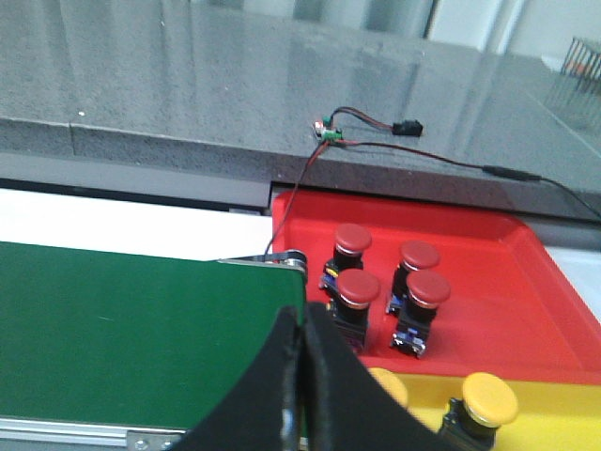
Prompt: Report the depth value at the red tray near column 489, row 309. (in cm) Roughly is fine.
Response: 50 centimetres

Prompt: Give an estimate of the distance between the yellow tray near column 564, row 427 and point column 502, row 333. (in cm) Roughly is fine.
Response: 10 centimetres

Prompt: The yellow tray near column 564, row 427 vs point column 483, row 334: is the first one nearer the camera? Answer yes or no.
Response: Yes

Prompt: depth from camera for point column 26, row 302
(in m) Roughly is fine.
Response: 0.34 metres

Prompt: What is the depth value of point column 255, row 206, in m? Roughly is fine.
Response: 0.60 metres

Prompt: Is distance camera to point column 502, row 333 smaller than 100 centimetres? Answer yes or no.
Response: Yes

